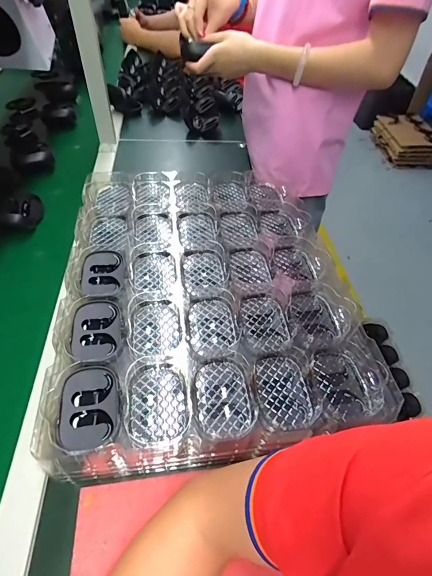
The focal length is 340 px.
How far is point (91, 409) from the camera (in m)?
0.349
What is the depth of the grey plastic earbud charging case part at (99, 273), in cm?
48.6
